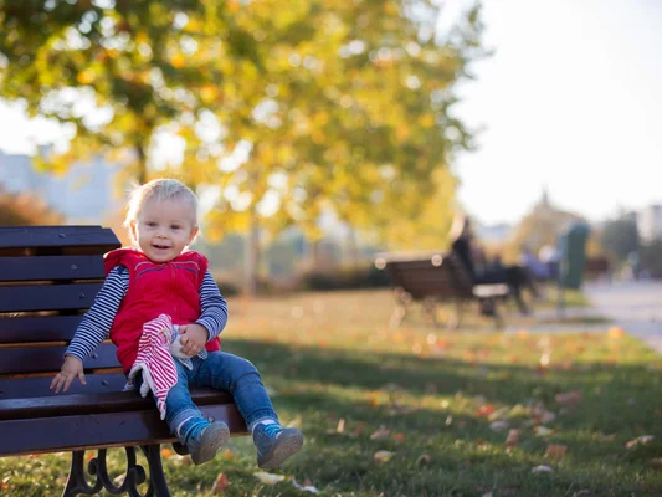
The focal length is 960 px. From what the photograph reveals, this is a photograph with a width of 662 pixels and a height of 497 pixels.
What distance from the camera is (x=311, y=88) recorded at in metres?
23.9

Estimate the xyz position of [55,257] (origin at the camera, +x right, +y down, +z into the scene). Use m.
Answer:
(-1.15, 0.04, 3.99)

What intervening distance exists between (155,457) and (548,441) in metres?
2.62

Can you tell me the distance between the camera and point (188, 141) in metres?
17.2

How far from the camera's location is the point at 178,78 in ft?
38.1

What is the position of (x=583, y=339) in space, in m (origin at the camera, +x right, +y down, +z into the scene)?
(2.94, 1.07, 11.22)

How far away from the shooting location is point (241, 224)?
2912 centimetres

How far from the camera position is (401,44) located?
26388mm

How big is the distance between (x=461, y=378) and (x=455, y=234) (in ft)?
26.3

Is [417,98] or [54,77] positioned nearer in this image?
[54,77]

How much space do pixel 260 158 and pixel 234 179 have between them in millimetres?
992

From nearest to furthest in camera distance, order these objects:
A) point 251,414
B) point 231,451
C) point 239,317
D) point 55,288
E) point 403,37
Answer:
point 251,414 < point 55,288 < point 231,451 < point 239,317 < point 403,37

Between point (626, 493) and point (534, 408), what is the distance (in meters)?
2.41

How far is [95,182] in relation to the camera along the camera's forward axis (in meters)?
26.8

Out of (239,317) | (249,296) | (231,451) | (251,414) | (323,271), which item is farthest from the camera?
(323,271)

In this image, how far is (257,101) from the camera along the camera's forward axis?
20793mm

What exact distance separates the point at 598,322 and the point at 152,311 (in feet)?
38.4

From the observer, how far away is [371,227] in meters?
40.0

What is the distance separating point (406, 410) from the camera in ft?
21.3

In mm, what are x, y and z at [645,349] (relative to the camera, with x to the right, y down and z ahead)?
(3174, 1023, 9716)

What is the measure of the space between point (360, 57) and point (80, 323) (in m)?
22.1

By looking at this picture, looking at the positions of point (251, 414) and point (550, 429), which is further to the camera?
point (550, 429)

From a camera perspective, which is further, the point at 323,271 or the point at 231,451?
the point at 323,271
